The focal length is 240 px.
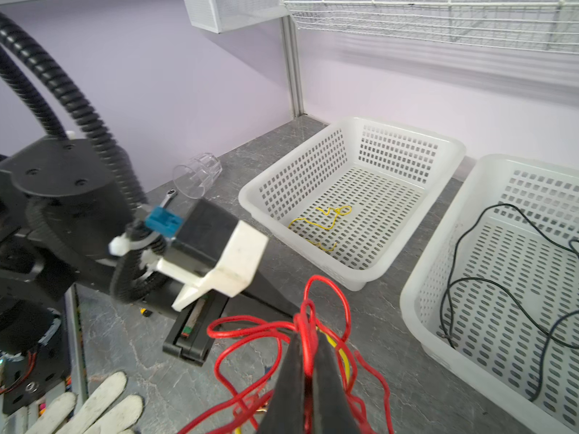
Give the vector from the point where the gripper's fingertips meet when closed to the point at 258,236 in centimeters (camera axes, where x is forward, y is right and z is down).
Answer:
(4.1, -2.2, -3.8)

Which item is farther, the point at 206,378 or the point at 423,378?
the point at 206,378

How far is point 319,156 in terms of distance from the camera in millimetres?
514

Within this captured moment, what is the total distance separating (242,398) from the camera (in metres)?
0.250

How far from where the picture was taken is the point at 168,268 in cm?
13.1

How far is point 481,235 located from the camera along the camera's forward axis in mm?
392

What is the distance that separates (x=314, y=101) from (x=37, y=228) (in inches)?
30.68

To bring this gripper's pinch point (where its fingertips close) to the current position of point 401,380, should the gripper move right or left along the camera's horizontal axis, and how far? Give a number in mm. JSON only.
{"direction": "right", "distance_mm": 129}

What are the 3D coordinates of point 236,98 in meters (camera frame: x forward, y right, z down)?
(0.736, -0.157, -0.335)

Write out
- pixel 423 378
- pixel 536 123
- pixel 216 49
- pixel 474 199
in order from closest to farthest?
pixel 423 378 < pixel 474 199 < pixel 536 123 < pixel 216 49

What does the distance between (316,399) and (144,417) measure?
0.358m

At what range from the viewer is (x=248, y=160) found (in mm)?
688

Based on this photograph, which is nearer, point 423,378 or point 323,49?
point 423,378

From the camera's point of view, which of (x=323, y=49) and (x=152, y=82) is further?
(x=323, y=49)

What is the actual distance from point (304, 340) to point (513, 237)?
0.470 metres

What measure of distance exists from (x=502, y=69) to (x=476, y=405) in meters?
0.482

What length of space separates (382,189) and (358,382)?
0.342m

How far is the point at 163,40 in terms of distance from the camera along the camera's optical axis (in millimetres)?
569

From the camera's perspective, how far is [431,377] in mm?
286

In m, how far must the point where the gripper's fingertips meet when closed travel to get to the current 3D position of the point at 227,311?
0.105

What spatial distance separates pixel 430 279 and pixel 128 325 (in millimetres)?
445

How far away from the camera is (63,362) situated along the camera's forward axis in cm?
37.1

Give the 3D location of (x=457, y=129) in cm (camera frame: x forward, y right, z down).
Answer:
(48.9, 35.8, -17.5)

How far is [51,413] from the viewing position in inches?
13.16

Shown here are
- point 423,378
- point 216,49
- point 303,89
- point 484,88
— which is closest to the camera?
point 423,378

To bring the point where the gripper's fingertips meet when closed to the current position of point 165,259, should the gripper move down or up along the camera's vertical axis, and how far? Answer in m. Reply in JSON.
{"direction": "up", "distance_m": 0.028}

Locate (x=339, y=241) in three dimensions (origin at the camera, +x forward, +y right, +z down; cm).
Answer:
(43.4, 9.1, 4.1)
